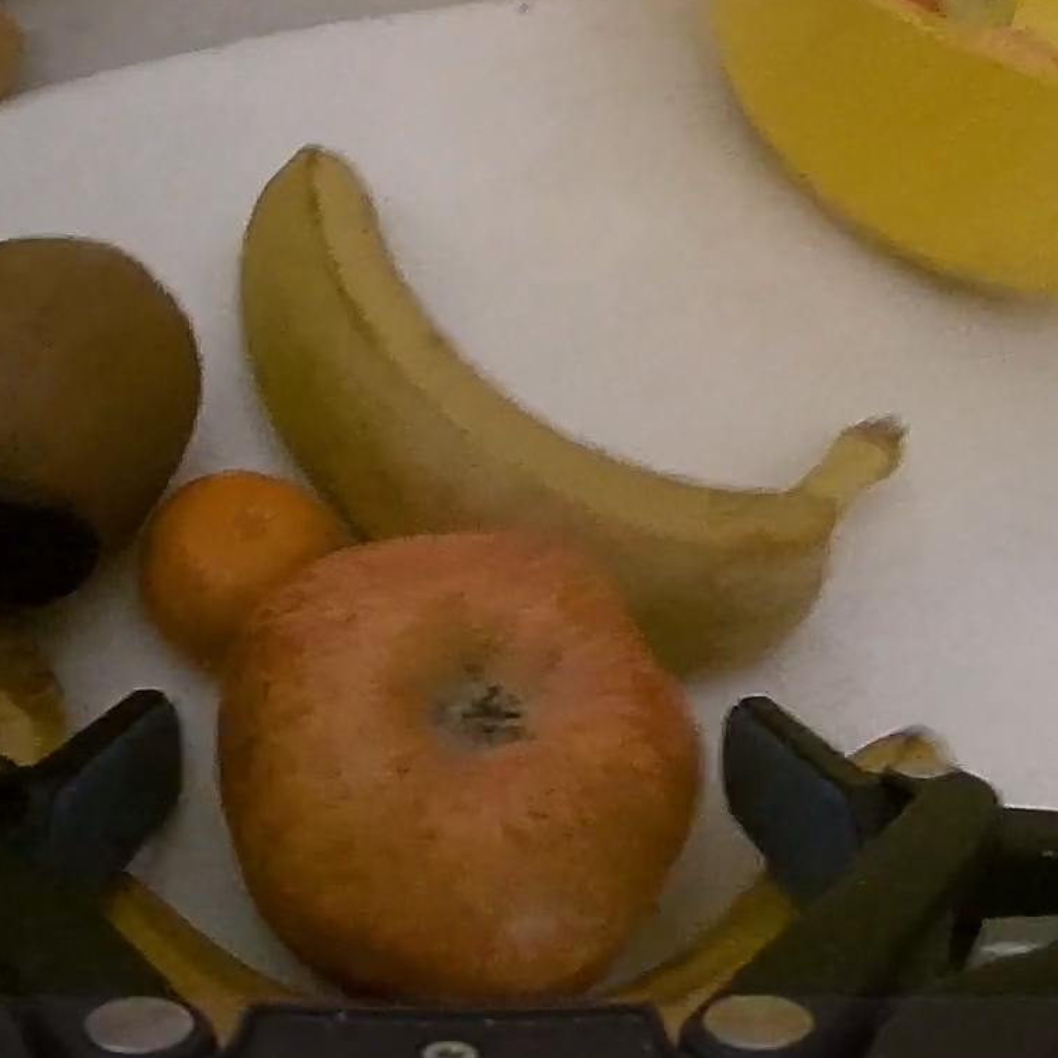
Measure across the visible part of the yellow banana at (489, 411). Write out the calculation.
Physical size ≈ 12.2 cm
Opposite edges: (242, 293), (822, 570)
Size in pixels = √((822 - 242)² + (570 - 293)²) = 643 px
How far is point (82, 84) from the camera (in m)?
0.262
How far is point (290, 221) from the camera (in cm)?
20.9
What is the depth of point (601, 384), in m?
0.225
